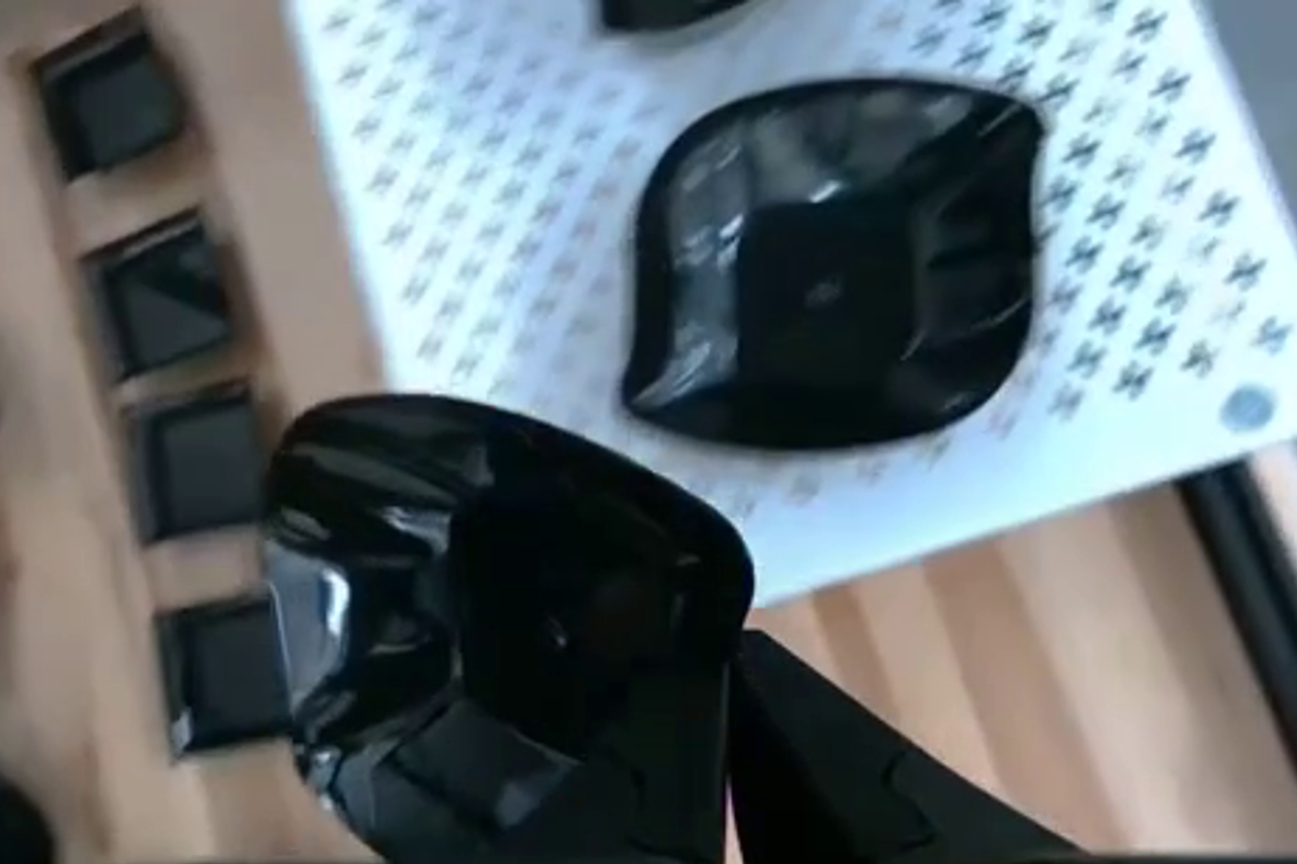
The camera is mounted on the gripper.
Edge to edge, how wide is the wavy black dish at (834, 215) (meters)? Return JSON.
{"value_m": 0.092}
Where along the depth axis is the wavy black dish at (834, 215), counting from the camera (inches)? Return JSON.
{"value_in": 8.1}
